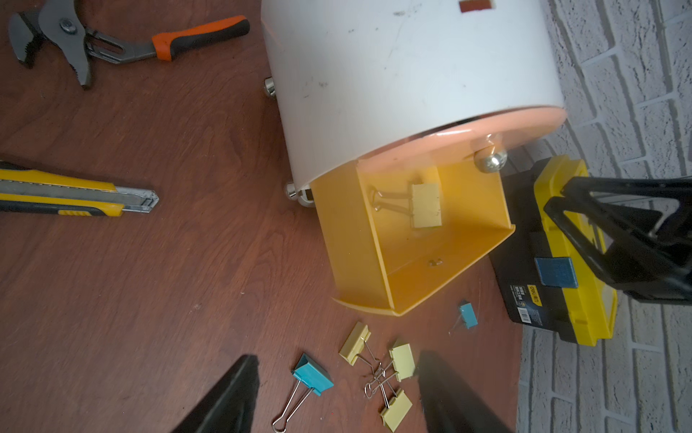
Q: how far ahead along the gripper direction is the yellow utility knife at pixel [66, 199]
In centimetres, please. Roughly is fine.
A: 12 cm.
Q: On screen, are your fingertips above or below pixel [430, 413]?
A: Above.
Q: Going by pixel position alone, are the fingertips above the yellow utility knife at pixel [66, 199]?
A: No.
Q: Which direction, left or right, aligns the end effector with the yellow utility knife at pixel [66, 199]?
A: Left.
